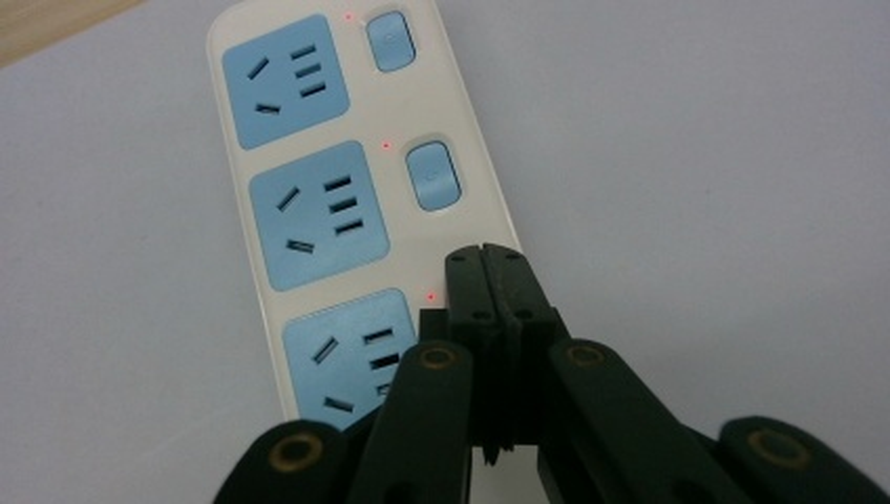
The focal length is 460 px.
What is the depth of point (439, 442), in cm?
5.5
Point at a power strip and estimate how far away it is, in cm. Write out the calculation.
Location: (368, 190)
Edges: (245, 226), (493, 171)
Span in pixels = √((493 - 245)² + (226 - 171)²) = 254 px
Real span ≈ 6.9 cm
Depth = focal length × real span / span in pixels = 460 × 6.9 / 254 = 12.5 cm
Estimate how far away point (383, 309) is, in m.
0.114
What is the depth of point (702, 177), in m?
0.135
